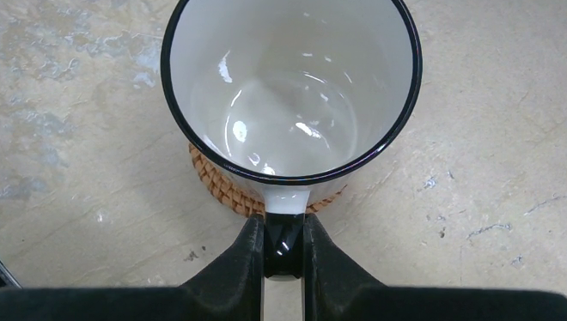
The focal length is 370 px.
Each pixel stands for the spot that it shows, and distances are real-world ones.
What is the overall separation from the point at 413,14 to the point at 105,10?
0.658 ft

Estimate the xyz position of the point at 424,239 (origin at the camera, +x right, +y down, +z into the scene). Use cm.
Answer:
(8.6, 4.8, 22.4)

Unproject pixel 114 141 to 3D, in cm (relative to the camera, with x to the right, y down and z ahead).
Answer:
(-10.5, -1.2, 23.3)

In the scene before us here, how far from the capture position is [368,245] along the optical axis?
0.223m

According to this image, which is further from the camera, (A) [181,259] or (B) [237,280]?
(A) [181,259]

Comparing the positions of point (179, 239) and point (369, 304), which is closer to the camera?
point (369, 304)

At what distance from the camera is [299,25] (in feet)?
0.538

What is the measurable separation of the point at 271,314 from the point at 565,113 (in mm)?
225

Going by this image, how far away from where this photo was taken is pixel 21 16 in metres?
0.246

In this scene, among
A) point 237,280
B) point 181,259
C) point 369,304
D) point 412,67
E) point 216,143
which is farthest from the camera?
point 181,259

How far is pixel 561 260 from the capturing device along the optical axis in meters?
0.221

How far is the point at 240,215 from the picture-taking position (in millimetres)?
226

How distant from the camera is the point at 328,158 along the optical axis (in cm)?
17.4

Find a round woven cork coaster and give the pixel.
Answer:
[220,184]

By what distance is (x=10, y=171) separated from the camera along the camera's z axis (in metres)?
0.230

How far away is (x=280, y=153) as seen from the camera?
0.579 feet

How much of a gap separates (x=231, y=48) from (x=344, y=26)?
0.048 meters

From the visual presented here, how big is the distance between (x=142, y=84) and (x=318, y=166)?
0.439 ft
